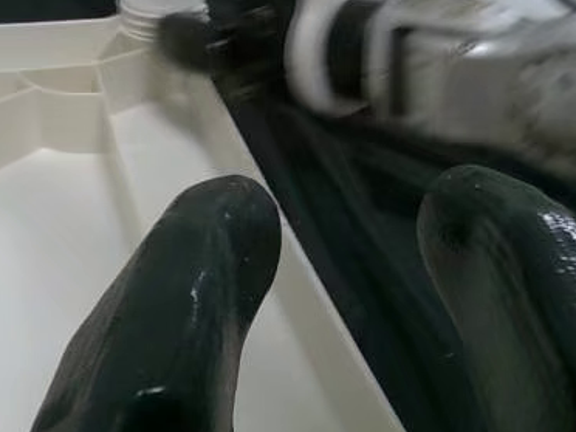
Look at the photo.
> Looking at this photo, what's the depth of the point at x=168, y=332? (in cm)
~6.3 centimeters
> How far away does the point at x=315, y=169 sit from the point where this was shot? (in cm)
~31.7 centimeters
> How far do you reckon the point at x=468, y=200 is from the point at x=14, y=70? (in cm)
~28.3 centimeters
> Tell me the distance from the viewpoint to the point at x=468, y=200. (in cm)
~8.6 centimeters
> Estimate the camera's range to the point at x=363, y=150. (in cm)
~33.5 centimeters
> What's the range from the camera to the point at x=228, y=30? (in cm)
~30.3 centimeters
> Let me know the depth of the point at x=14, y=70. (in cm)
~30.7 centimeters
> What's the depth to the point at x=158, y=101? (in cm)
~34.0 centimeters
